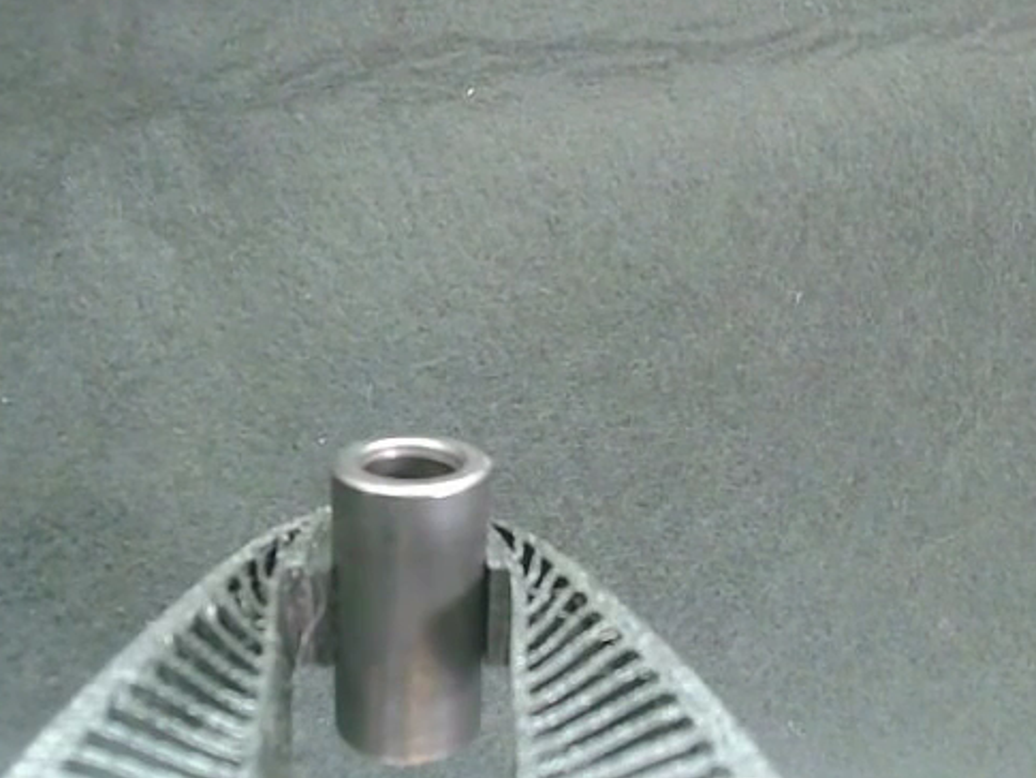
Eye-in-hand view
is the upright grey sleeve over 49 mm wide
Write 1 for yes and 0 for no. 0
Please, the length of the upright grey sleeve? 40 mm
